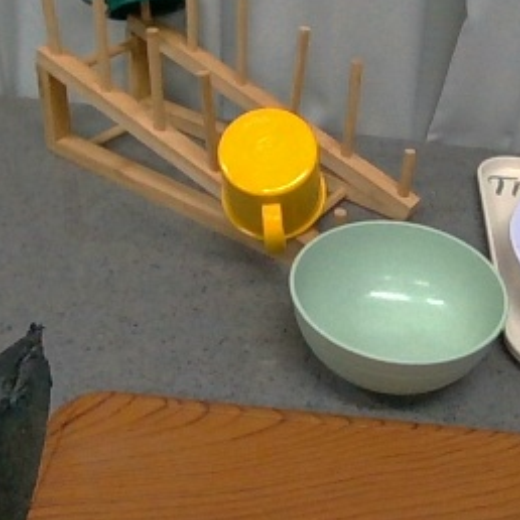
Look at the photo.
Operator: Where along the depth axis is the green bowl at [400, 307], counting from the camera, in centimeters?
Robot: 55.2 centimeters
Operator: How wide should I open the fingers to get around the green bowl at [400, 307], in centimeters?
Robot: 13.1 centimeters
